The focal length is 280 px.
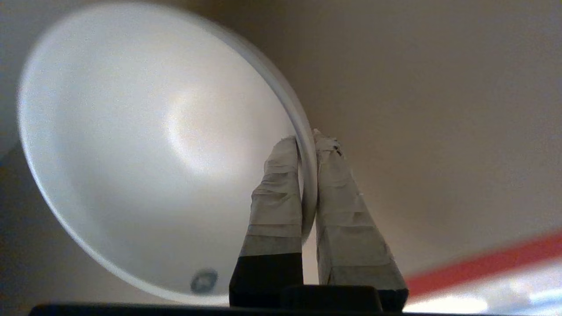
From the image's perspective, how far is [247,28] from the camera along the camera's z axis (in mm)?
195

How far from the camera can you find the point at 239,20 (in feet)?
0.65

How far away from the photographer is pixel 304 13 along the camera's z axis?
172mm

